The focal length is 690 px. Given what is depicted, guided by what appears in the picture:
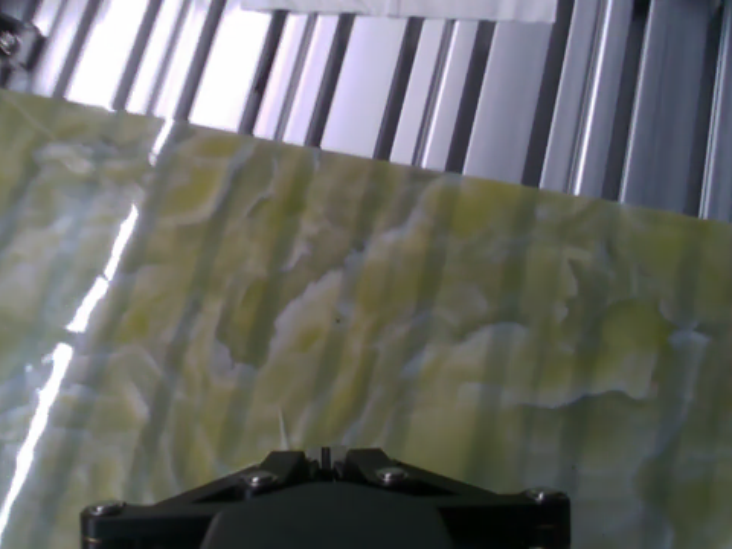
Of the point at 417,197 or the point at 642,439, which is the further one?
the point at 417,197

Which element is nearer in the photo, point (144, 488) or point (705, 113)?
point (144, 488)

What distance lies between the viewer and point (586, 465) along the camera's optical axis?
32.3 cm

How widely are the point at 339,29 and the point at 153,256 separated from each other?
0.17 meters

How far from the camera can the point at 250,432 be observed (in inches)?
13.42

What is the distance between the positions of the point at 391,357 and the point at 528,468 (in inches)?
3.22

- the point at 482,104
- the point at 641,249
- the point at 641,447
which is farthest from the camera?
the point at 482,104

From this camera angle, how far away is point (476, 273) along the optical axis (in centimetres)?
35.2

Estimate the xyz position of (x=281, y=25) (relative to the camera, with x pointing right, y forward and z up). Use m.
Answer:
(-0.050, 0.406, 0.148)

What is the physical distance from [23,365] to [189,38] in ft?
0.69

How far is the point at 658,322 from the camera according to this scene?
0.34 m

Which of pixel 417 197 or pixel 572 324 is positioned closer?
pixel 572 324

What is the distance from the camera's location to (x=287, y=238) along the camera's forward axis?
1.204ft

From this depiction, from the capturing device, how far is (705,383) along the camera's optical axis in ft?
1.08

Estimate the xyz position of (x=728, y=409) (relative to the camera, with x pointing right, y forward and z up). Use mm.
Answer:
(165, 324, -62)

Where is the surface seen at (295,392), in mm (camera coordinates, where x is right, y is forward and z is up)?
(-36, 344, -59)

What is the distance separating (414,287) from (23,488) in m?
0.22

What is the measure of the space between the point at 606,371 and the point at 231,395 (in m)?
0.18

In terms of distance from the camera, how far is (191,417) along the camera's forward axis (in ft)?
1.13

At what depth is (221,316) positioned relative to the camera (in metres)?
0.36

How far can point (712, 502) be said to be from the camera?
314mm

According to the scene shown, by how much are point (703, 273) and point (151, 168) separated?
0.29 m

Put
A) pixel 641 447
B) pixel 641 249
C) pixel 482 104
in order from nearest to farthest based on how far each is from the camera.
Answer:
pixel 641 447 → pixel 641 249 → pixel 482 104
